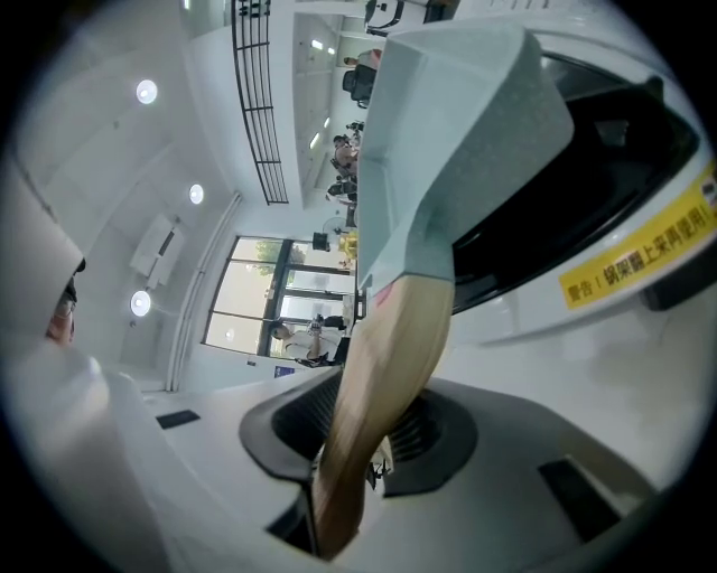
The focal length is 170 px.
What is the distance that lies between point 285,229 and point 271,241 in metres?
0.580

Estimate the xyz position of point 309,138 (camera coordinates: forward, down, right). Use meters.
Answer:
(3.840, -4.165, -1.407)

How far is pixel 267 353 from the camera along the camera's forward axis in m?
3.953

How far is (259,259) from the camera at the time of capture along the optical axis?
15.573 feet

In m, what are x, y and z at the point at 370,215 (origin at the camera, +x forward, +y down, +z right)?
(0.193, -0.082, 0.013)

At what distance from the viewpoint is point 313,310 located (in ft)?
15.109

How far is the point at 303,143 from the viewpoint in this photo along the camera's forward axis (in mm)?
3719

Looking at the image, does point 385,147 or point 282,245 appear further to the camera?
point 282,245

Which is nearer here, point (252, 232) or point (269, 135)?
point (269, 135)

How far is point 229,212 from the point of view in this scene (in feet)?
14.521

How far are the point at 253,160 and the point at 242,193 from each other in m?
1.459

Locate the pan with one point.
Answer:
[459, 124]

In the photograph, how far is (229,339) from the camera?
386.0 cm

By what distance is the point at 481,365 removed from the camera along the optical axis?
0.500ft

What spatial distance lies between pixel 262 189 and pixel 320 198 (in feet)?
6.482

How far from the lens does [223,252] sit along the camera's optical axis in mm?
4417

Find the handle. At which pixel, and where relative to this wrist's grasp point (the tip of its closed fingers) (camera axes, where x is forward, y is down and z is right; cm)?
[381,382], offset (-5.0, -1.7, 1.5)

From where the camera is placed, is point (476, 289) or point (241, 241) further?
point (241, 241)

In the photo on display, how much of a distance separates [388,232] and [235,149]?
19.219 ft
